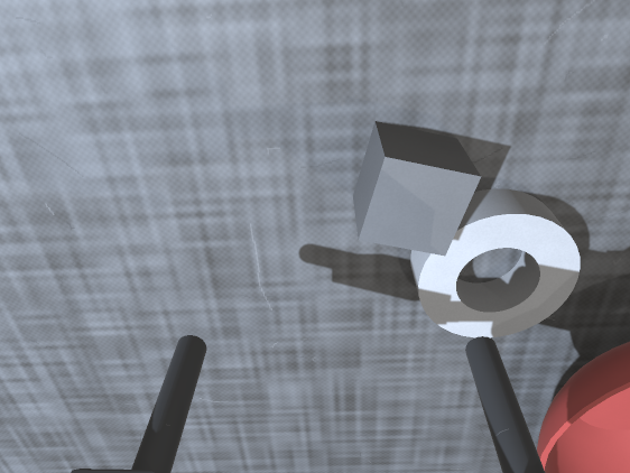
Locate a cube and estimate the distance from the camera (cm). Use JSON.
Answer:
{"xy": [413, 188], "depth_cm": 15.2}

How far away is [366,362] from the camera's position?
9.47 inches

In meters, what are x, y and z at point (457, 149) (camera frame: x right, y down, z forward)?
(0.049, -0.030, 0.166)

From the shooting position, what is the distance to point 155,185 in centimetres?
18.7

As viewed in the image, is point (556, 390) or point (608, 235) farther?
point (556, 390)

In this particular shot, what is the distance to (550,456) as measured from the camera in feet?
0.798

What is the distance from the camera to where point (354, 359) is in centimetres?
23.9

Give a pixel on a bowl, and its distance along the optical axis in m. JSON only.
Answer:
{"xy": [618, 424], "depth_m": 0.259}

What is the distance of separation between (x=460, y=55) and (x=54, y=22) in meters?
0.132

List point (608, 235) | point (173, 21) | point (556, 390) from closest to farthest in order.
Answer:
1. point (173, 21)
2. point (608, 235)
3. point (556, 390)

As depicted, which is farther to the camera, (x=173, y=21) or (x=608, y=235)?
(x=608, y=235)

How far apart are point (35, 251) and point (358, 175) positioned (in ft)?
0.460

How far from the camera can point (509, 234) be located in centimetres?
17.5

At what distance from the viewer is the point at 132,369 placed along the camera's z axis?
0.244 metres

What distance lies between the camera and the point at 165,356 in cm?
23.9

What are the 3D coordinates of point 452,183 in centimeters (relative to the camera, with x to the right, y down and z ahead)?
(4.3, -1.7, 15.1)

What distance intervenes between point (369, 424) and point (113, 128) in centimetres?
20.0

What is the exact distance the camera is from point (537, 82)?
164mm

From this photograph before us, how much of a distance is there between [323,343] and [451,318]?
6.5 centimetres
